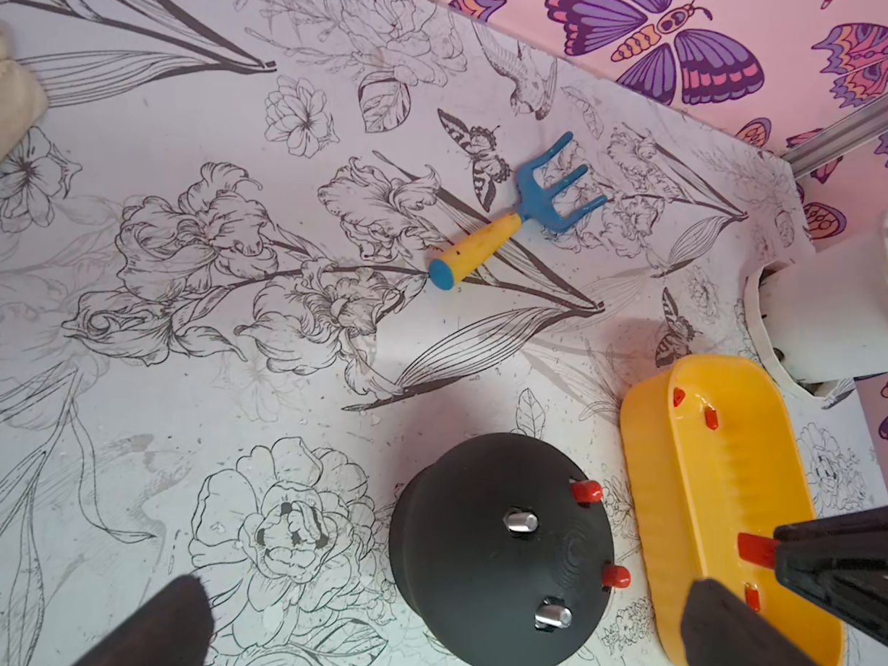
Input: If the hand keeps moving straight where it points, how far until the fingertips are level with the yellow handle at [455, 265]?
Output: 28.7 cm.
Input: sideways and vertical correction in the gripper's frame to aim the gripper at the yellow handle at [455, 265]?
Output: 0.5 cm right, then 3.6 cm down.
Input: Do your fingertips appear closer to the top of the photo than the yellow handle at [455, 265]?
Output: No.
